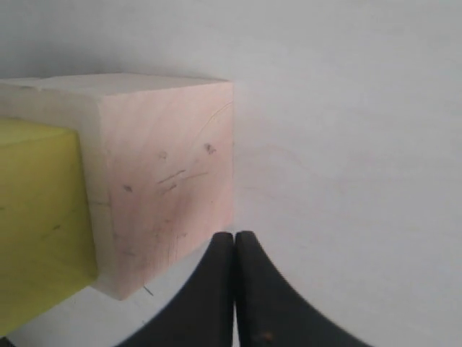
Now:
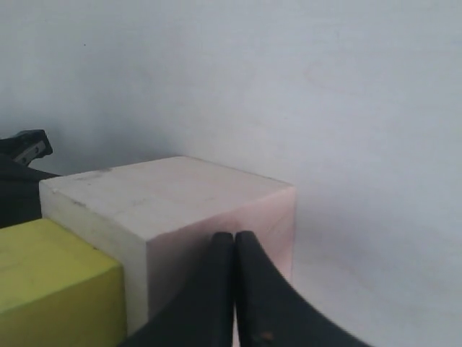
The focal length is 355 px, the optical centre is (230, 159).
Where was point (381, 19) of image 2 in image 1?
out of view
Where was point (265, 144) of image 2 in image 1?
[207, 43]
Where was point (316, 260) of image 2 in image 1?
[253, 148]
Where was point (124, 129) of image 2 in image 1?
[60, 42]
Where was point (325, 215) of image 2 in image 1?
[261, 106]
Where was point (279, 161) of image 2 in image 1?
[221, 59]
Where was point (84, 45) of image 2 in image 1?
out of view
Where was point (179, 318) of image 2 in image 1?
on the gripper
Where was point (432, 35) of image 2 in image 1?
out of view
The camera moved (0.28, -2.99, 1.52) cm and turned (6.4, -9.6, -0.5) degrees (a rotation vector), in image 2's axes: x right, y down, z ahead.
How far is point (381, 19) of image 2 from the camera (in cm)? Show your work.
Match in image 1: out of view, so can't triangulate
Estimated depth ≈ 12.3 cm
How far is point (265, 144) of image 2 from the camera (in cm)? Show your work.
Match in image 1: (207, 43)
Lens distortion: small
Corrected for the turn = (207, 43) rotated by (-6.4, 9.6, 0.5) degrees = (267, 85)
Disparity in y = 85 − 144 = -59 px
Pixels from centre = 85 − 159 = -74 px
Depth = (focal length × move down − pixels from centre × move ahead) / disparity = (355 × (-2.99) − (-74) × 1.52) / (-59) = (-1061.45 − (-112.48)) / (-59) = -948.97 / (-59) = 16.1 cm
